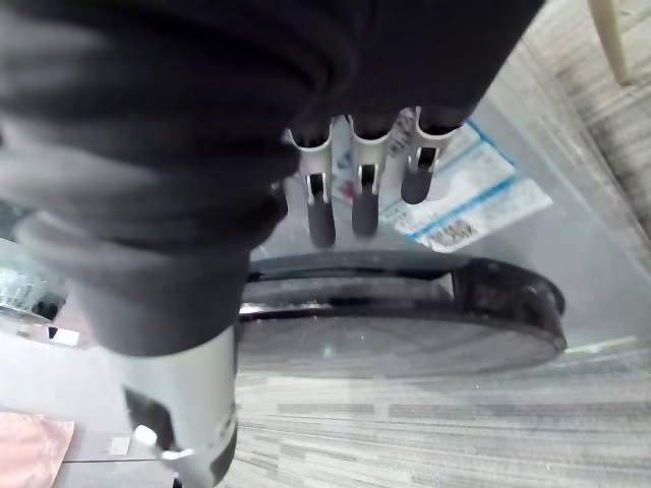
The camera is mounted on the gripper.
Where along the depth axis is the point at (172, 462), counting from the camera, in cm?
Around 7.5 centimeters.
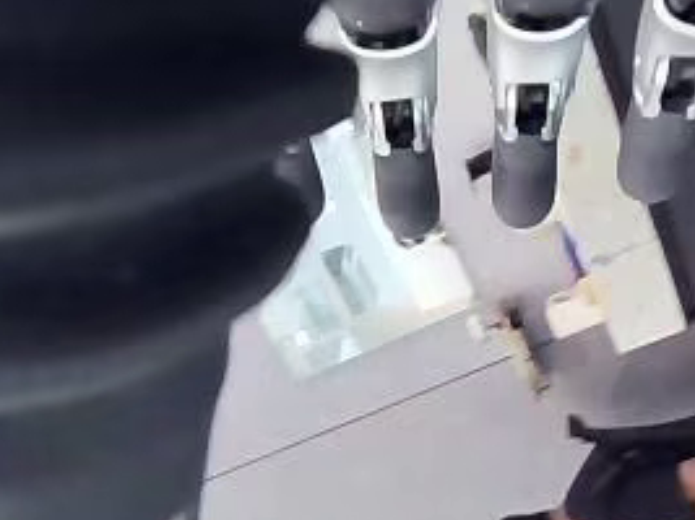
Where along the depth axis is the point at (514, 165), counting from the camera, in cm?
Around 20.4 centimeters.
